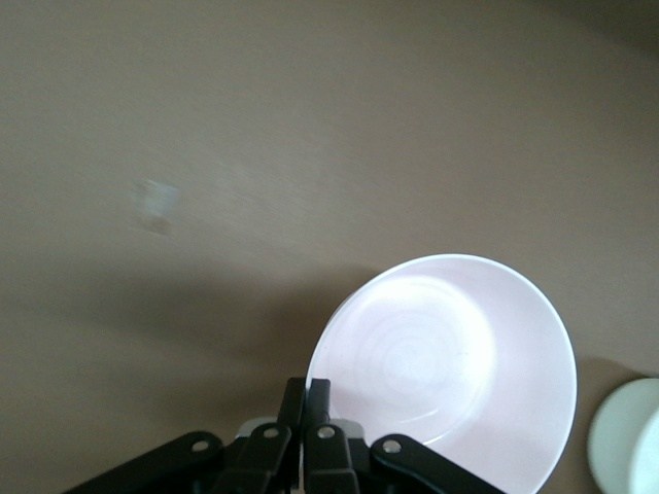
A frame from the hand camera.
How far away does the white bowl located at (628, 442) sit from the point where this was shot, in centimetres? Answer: approx. 25.7 centimetres
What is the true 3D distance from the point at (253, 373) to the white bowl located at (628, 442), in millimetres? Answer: approx. 246 millimetres
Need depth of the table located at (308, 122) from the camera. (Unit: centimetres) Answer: approx. 24.5 centimetres
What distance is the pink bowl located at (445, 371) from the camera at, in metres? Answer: approx. 0.191 metres
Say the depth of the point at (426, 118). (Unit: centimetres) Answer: approx. 26.0 centimetres
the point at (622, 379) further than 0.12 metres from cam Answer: yes
